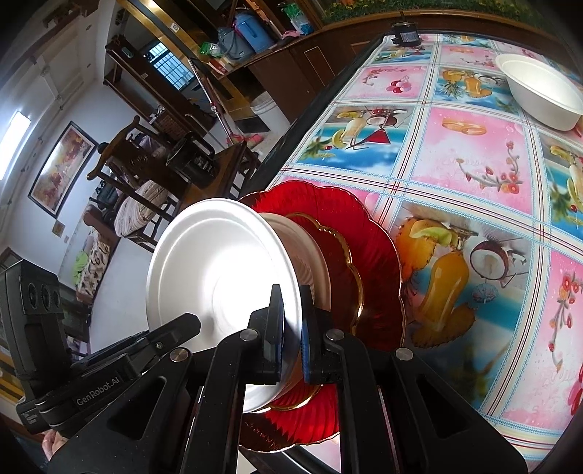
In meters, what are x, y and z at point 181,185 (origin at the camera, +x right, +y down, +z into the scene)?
(-0.568, -0.283, 1.069)

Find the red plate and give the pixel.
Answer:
(379, 255)

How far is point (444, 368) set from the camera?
3.86 inches

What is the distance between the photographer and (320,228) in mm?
159

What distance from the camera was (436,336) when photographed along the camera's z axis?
4.39 inches

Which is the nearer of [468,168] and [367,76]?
[468,168]

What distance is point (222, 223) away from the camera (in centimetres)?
14.6

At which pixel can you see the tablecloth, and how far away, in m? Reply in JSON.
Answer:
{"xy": [456, 153], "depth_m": 0.158}

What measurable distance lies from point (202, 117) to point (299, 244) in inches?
150.48

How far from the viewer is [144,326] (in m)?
1.610

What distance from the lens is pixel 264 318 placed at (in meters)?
0.090

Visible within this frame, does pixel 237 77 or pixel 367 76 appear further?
pixel 237 77

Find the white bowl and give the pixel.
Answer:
(539, 91)

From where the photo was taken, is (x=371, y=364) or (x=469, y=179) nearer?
(x=371, y=364)

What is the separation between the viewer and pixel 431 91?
0.208 metres

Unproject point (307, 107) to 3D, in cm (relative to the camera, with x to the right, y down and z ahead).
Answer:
(3.1, -22.1, 33.0)

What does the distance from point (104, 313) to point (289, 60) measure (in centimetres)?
381.6

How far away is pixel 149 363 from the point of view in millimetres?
103

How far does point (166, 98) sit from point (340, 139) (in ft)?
11.920

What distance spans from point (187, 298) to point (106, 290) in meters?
3.977
